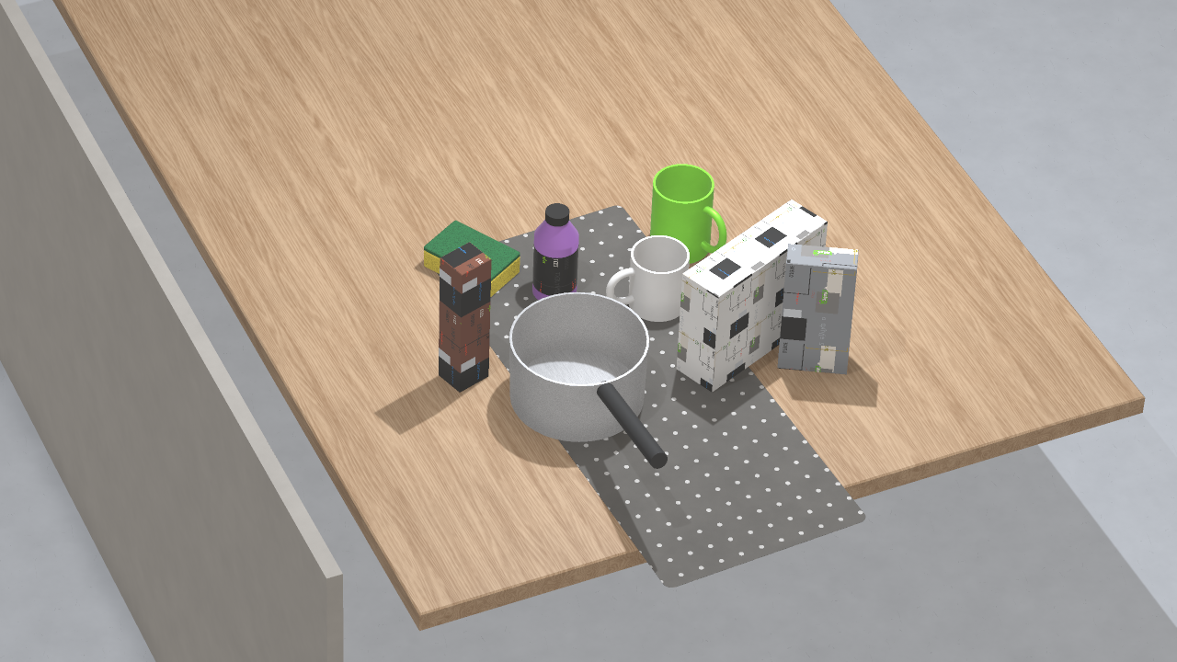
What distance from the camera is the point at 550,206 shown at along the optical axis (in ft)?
17.446

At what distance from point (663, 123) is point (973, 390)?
0.630m

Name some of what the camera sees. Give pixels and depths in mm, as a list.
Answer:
- mug (654, 278): 5314 mm
- pot (581, 370): 5284 mm

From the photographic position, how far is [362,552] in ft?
19.503

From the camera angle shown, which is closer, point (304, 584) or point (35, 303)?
point (304, 584)

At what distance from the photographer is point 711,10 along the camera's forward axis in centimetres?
583.9

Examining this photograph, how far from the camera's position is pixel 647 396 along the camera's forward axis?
525.9cm

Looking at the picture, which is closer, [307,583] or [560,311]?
[307,583]

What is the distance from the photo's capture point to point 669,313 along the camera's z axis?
5.357m

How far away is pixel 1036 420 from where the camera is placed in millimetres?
5251

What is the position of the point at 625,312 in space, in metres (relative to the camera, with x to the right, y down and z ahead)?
(0.046, -0.023, 5.242)

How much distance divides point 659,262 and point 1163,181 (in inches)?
57.36

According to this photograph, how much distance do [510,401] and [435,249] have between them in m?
0.263

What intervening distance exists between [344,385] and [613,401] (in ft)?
1.196

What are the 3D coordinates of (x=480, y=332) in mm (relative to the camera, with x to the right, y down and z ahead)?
(-132, 2, 5214)

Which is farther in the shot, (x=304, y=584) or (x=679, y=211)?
(x=679, y=211)

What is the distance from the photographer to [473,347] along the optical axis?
5.220m

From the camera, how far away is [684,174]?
5441mm
